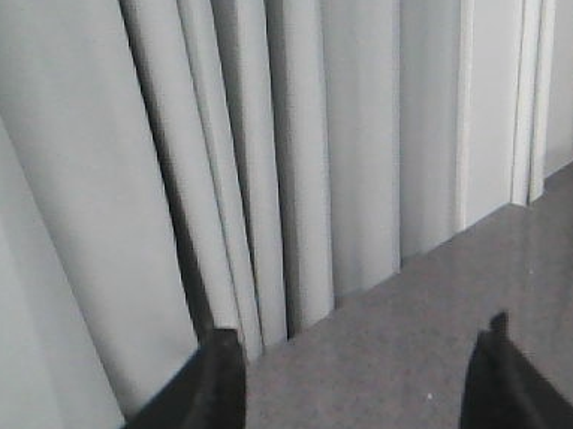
1. 50 centimetres: is the point at (419, 114) farther than that from the camera?
yes
2. I want the one farther from the camera, the point at (570, 416) or the point at (123, 281).
point at (123, 281)
3. Taking 20 centimetres as the threshold, is the point at (145, 423) beyond it from the camera?
no
4. depth check: the point at (11, 380) vs the point at (255, 102), which is farther
point at (255, 102)
5. How far into the scene is the point at (292, 17), counting from the camera? [cm]
67.5
6. Not the pixel distance, the real one: how far is the point at (570, 416) from the point at (292, 17)? [cm]
62.4
